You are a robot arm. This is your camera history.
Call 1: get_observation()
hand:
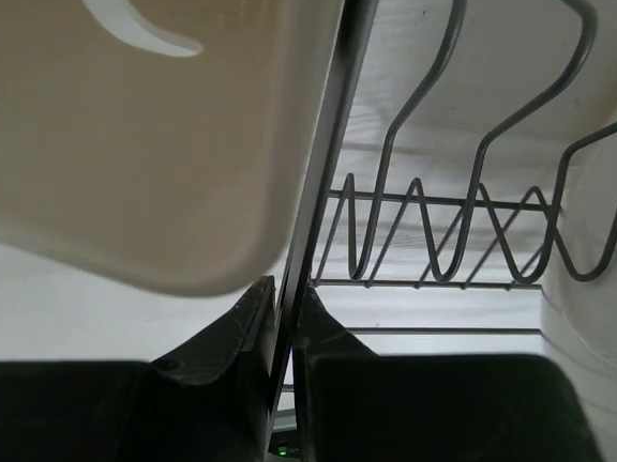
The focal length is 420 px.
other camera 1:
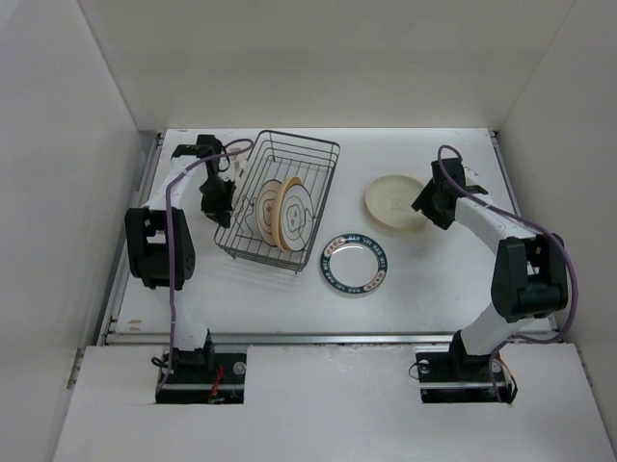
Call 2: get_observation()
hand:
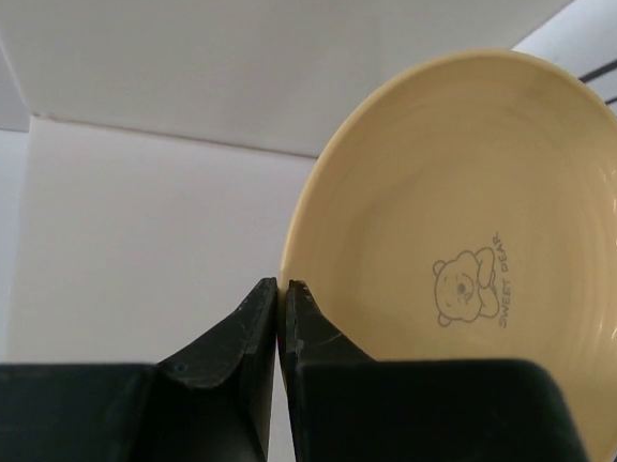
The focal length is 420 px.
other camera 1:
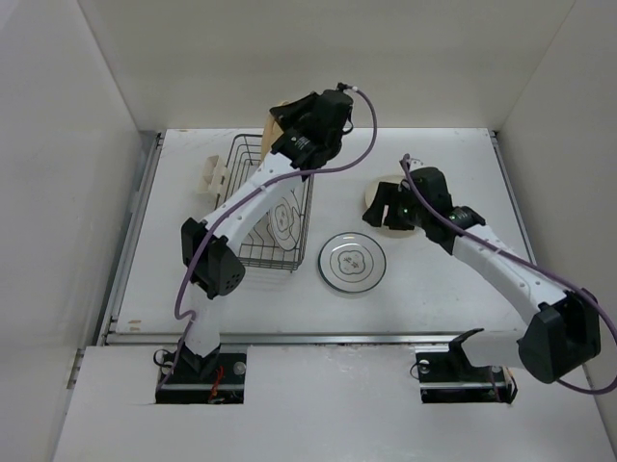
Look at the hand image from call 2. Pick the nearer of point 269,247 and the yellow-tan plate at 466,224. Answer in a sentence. The yellow-tan plate at 466,224 is closest.
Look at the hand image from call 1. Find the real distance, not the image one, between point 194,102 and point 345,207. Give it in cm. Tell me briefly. Roughly 9.1 centimeters in a straight line.
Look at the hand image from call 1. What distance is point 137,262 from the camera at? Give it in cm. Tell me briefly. Maybe 23.2 centimeters.
